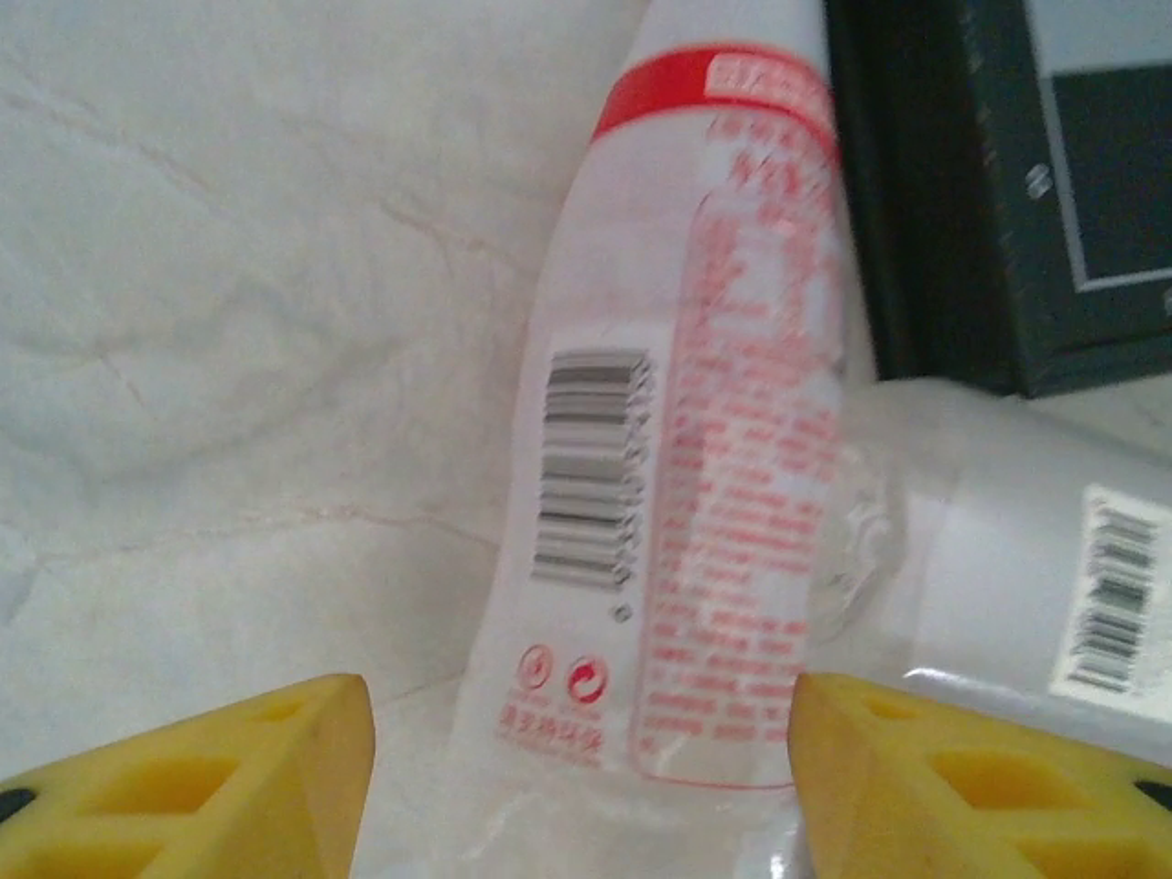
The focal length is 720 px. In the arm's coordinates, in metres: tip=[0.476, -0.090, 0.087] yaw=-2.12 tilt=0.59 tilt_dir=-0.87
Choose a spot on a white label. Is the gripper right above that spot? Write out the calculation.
White label: at (1114, 608)
Where the gripper would land: (571, 700)
Error right in the image ≈ 0.084 m
Error up in the image ≈ 0.010 m
Image right, in the arm's axes = (cos(yaw), sin(yaw)) = (cos(-2.12), sin(-2.12)) = (-0.522, -0.853)
Image up, in the arm's axes = (-sin(yaw), cos(yaw)) = (0.853, -0.522)
Move = error right × image right + error up × image up = 0.084 × (-0.522, -0.853) + 0.010 × (0.853, -0.522) = (-0.035, -0.077) m
Goal = tip + move = (0.476, -0.090) + (-0.035, -0.077) = (0.441, -0.167) m
Distance to move = √((-0.035)² + (-0.077)²) = 0.085 m
Lined up (within 0.02 m)? 0.085 ≥ 0.02, so no
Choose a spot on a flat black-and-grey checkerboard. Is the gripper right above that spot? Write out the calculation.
Flat black-and-grey checkerboard: at (1028, 165)
Where the gripper would land: (571, 700)
Error right in the image ≈ 0.088 m
Error up in the image ≈ 0.089 m
Image right, in the arm's axes = (cos(yaw), sin(yaw)) = (cos(-2.12), sin(-2.12)) = (-0.522, -0.853)
Image up, in the arm's axes = (-sin(yaw), cos(yaw)) = (0.853, -0.522)
Move = error right × image right + error up × image up = 0.088 × (-0.522, -0.853) + 0.089 × (0.853, -0.522) = (0.030, -0.122) m
Goal = tip + move = (0.476, -0.090) + (0.030, -0.122) = (0.506, -0.212) m
Distance to move = √(0.030² + (-0.122)²) = 0.126 m
Lined up (within 0.02 m)? 0.126 ≥ 0.02, so no
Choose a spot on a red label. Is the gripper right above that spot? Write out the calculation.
Red label: at (687, 422)
Where the gripper would land: (571, 700)
Error right in the image ≈ 0.017 m
Error up in the image ≈ 0.040 m
Image right, in the arm's axes = (cos(yaw), sin(yaw)) = (cos(-2.12), sin(-2.12)) = (-0.522, -0.853)
Image up, in the arm's axes = (-sin(yaw), cos(yaw)) = (0.853, -0.522)
Move = error right × image right + error up × image up = 0.017 × (-0.522, -0.853) + 0.040 × (0.853, -0.522) = (0.025, -0.035) m
Goal = tip + move = (0.476, -0.090) + (0.025, -0.035) = (0.501, -0.125) m
Distance to move = √(0.025² + (-0.035)²) = 0.043 m
Lined up (within 0.02 m)? 0.043 ≥ 0.02, so no
